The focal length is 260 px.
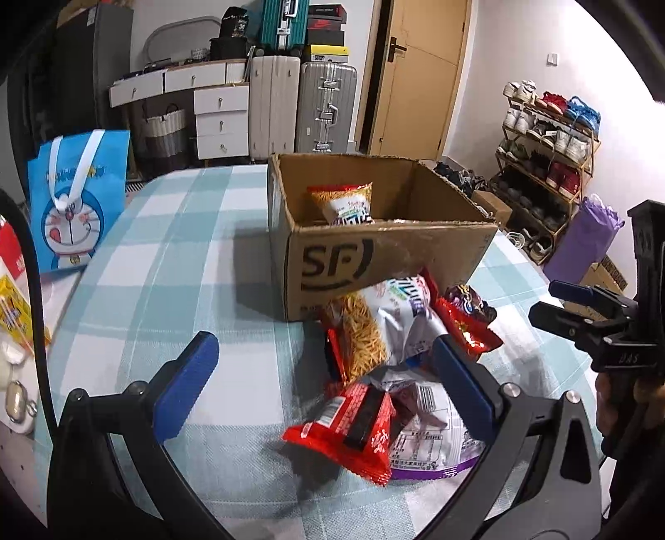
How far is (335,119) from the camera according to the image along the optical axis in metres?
1.87

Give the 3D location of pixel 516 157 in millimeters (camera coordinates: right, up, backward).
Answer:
(1563, 839, -1522)

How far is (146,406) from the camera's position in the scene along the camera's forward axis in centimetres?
5.3

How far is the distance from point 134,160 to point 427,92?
3117 millimetres

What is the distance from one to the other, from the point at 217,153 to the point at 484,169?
265.0cm

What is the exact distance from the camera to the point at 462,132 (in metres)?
2.47

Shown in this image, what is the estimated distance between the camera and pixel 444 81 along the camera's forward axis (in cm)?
213.0

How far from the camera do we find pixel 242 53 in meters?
1.44

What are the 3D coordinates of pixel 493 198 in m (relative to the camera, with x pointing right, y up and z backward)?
(1.350, 0.498, -1.678)

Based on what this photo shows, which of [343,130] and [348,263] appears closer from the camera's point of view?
[348,263]

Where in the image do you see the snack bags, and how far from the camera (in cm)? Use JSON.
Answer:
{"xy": [374, 332], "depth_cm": 19.0}

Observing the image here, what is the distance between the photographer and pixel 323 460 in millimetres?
178

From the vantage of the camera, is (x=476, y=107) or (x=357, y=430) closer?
(x=357, y=430)

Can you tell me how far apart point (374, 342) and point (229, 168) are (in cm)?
60.6

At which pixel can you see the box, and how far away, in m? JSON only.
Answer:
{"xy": [374, 258], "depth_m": 0.244}

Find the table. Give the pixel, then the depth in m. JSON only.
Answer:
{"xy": [166, 258], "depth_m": 0.348}

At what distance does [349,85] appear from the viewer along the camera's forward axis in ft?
5.51

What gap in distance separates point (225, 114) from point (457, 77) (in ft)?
8.33

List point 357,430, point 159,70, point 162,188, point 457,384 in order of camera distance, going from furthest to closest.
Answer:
1. point 159,70
2. point 162,188
3. point 357,430
4. point 457,384

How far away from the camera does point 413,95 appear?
2.20m
